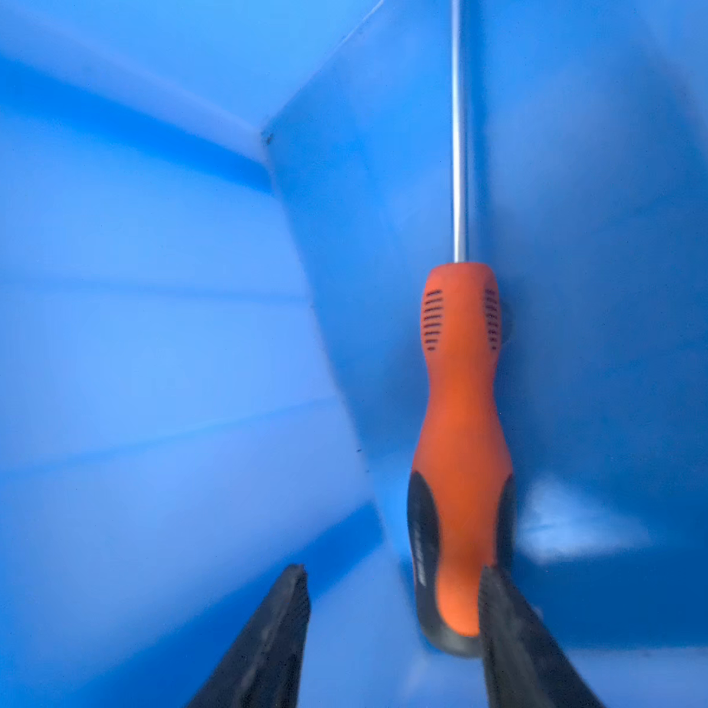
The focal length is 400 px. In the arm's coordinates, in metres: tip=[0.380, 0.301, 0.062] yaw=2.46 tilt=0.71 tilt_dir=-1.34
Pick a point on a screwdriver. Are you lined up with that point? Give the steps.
Screwdriver: at (462, 416)
Where the gripper would land if lowered straight down: (417, 552)
Error right in the image ≈ 0.009 m
Error up in the image ≈ 0.034 m
Image right, in the arm's axes = (cos(yaw), sin(yaw)) = (cos(2.46), sin(2.46)) = (-0.777, 0.630)
Image up, in the arm's axes = (-sin(yaw), cos(yaw)) = (-0.630, -0.777)
Move = error right × image right + error up × image up = 0.009 × (-0.777, 0.630) + 0.034 × (-0.630, -0.777) = (-0.028, -0.021) m
Target = tip + move = (0.380, 0.301) + (-0.028, -0.021) = (0.352, 0.280) m
Length of the move = √((-0.028)² + (-0.021)²) = 0.035 m
Lined up (within 0.02 m)? 0.035 ≥ 0.02, so no
